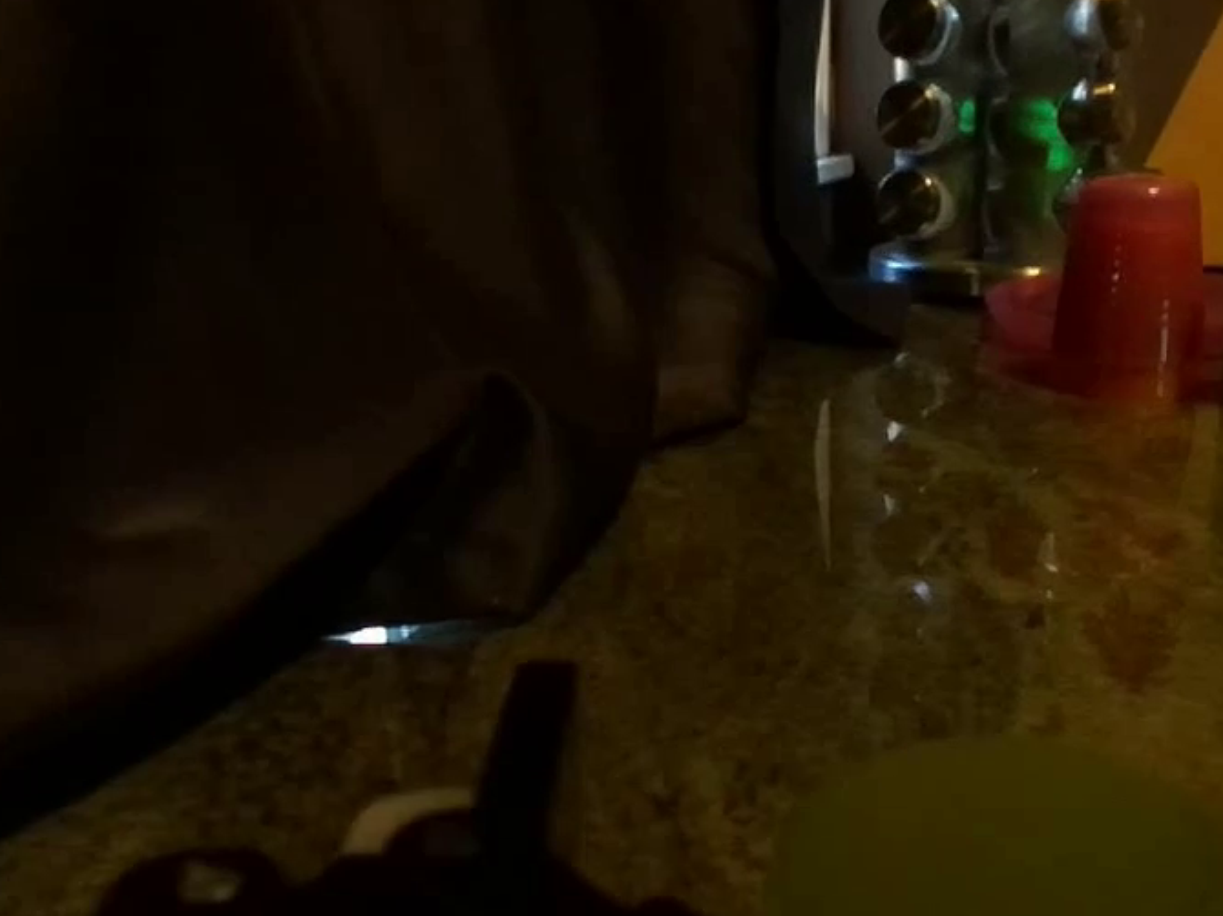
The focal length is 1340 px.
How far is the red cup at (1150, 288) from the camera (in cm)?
64.2
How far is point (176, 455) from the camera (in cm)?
40.8
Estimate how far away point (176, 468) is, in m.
0.403
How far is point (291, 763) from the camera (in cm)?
35.2
